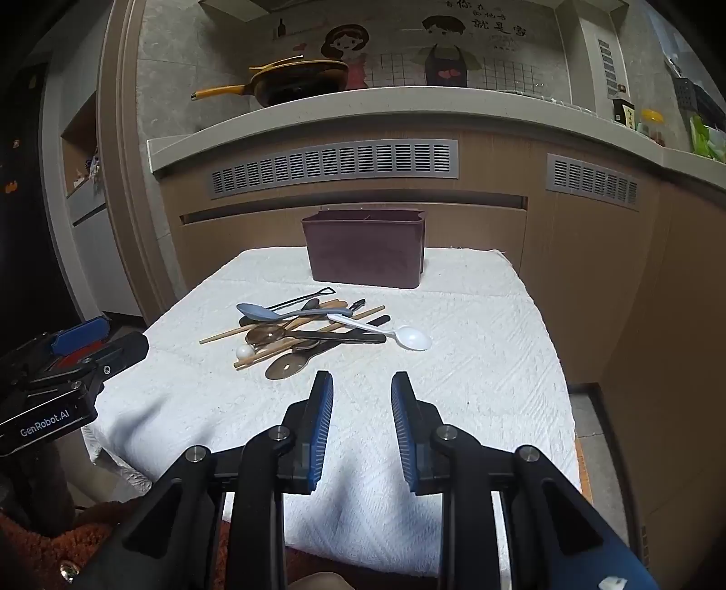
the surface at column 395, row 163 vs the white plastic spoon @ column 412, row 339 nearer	the white plastic spoon @ column 412, row 339
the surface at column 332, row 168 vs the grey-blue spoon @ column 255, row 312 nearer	the grey-blue spoon @ column 255, row 312
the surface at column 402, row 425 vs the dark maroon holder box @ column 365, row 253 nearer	the surface at column 402, row 425
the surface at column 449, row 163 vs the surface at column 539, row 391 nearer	the surface at column 539, row 391
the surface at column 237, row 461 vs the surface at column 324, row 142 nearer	the surface at column 237, row 461
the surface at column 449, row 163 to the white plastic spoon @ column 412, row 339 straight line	0.38 m
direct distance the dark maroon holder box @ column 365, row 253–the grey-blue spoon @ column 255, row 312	0.18 m
